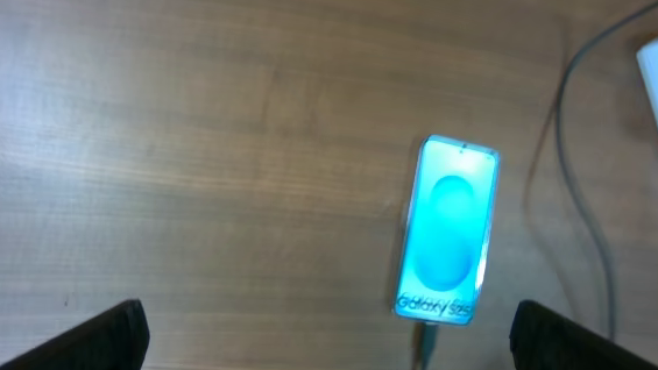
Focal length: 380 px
### How far off is the surface at [11, 105] from whoever took this picture, in metres? Digits only.
0.252

### Please compute the straight-line distance between the surface at [11, 105] and the surface at [252, 166]. Give it in metres. Digits only.
0.163

### Depth check: which is nearer the camera, the surface at [551, 154] or the surface at [252, 166]?
surface at [252, 166]

### Measure the surface at [551, 154] to the surface at [296, 262], straight line. Give it in metres. Digits only.
0.249

### how far away is the surface at [346, 183] from the camera in this shot
Give it in metres. Digits only.
0.298

### distance camera the surface at [521, 85]
Give it in metres. Digits only.
0.335

